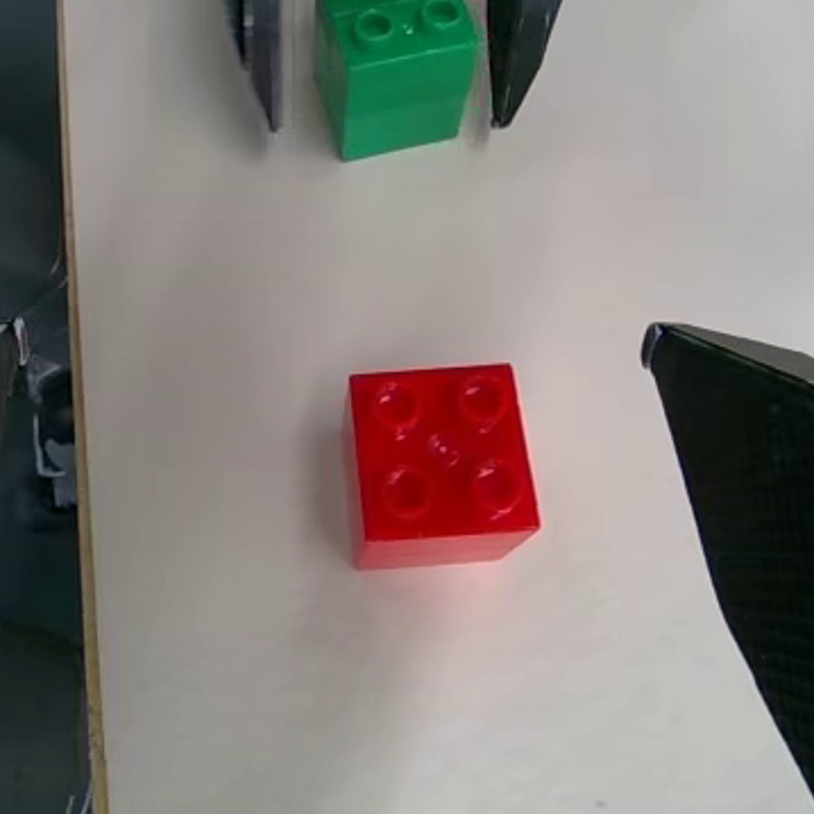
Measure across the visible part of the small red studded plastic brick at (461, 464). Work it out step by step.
Real size ≈ 3.1 cm
Endpoints: (353, 472), (529, 460)
Size in the image = √((529 - 353)² + (472 - 460)²) = 176 px
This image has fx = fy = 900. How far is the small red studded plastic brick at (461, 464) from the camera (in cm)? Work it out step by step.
Distance = focal length · real size / size in the image = 900 · 3.1 / 176 = 15.9 cm
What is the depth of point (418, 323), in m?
0.208
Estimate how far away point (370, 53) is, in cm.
19.4
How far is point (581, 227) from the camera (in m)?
0.220
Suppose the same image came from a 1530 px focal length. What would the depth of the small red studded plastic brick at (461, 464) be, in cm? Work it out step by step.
Distance = focal length · real size / size in the image = 1530 · 3.1 / 176 = 26.9 cm
